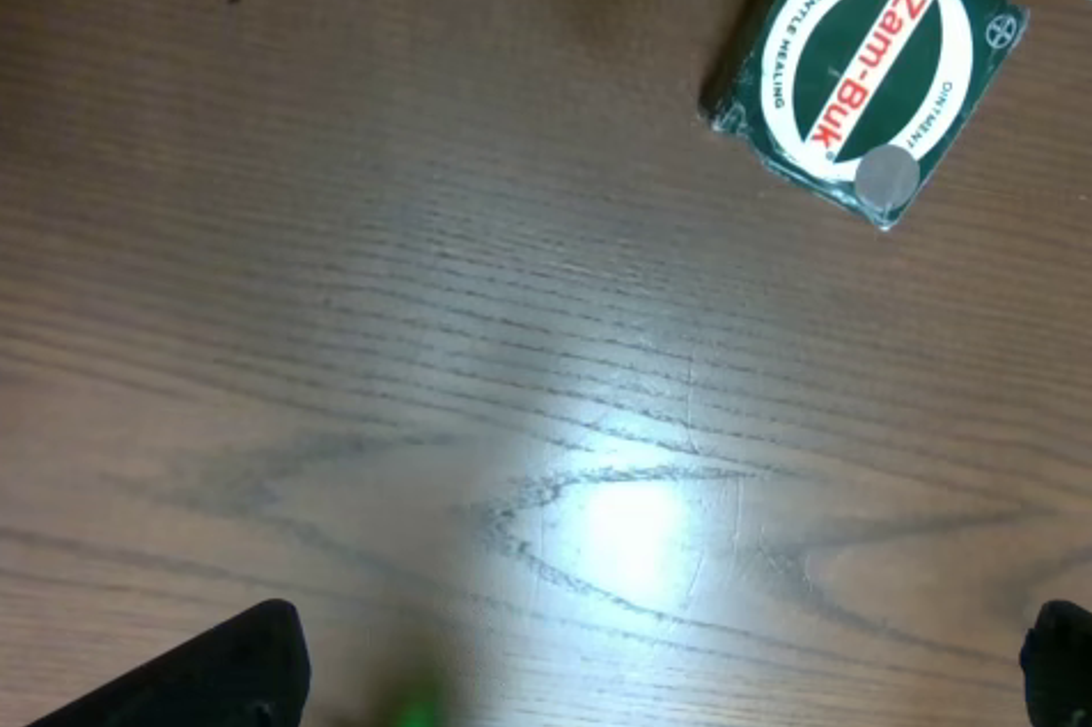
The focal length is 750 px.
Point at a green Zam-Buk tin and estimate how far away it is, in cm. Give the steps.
Position in the image: (875, 49)
Endpoints: (768, 5), (957, 127)
Apparent size = √((957 - 768)² + (127 - 5)²) = 225 px
Physical size ≈ 5.9 cm
Depth = focal length · physical size / apparent size = 750 · 5.9 / 225 = 19.7 cm
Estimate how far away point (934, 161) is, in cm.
20.0
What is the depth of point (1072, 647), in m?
0.08
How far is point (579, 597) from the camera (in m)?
0.29
